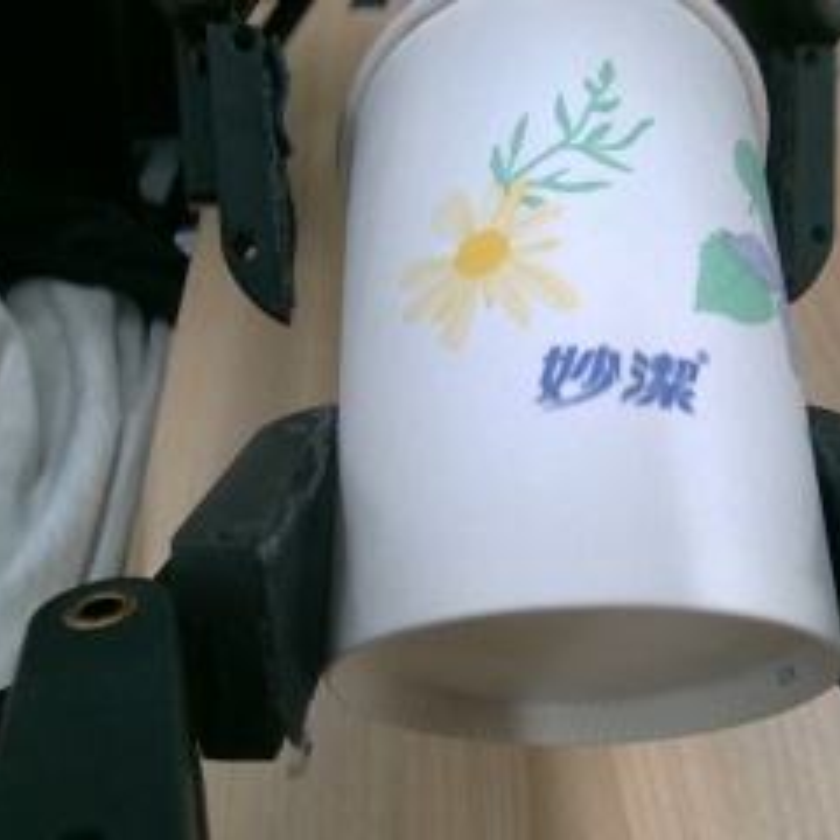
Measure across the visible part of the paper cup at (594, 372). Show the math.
Actual span ≈ 4.9 cm
Edge pixels: (344, 372), (792, 372)
Apparent span = 792 − 344 = 448 px
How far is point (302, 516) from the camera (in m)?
0.07
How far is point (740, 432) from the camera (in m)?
0.07
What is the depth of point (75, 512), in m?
0.23
